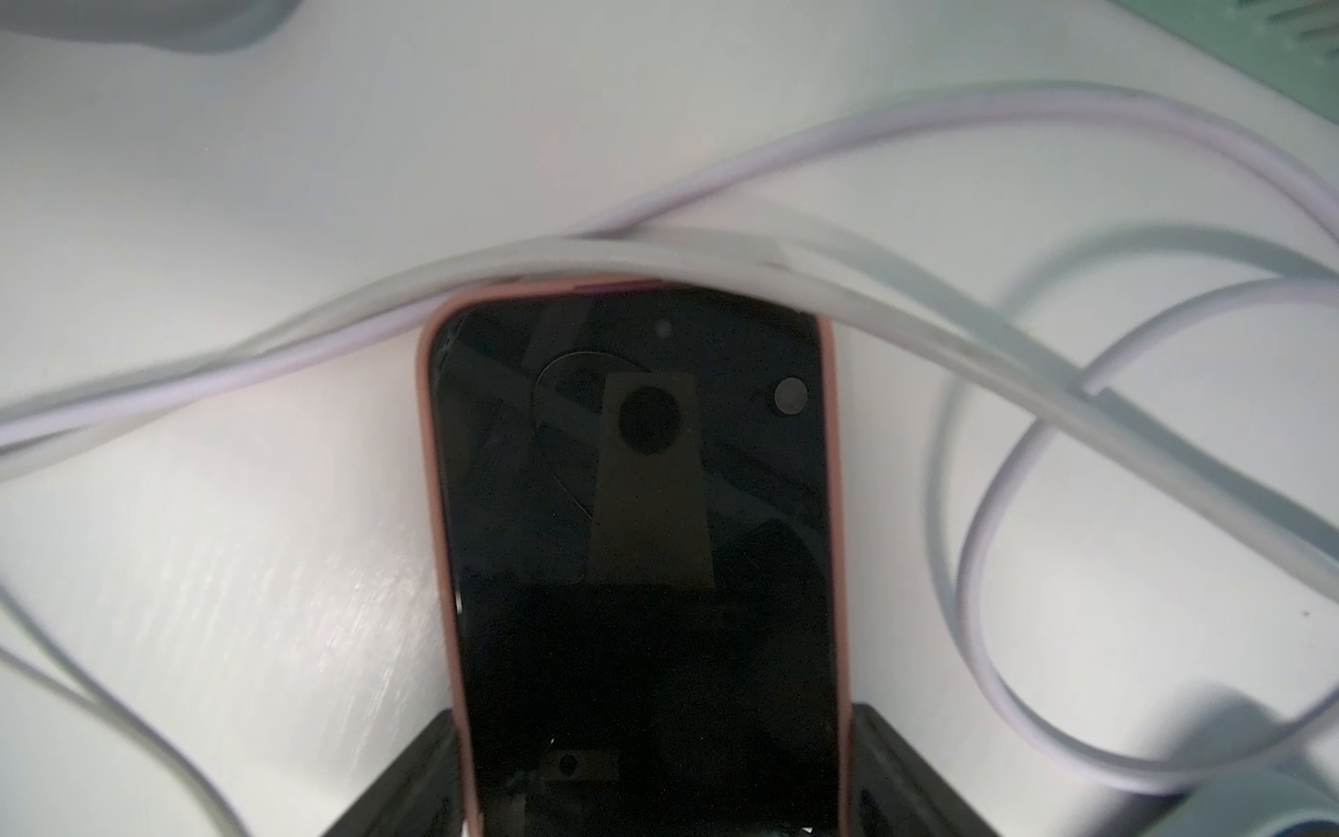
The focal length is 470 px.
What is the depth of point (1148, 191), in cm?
9.0
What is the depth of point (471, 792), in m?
0.086
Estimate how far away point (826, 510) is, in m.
0.086
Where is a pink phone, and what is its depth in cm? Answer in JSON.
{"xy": [616, 617], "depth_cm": 8.5}
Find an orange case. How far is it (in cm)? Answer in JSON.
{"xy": [621, 280], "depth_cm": 8.3}
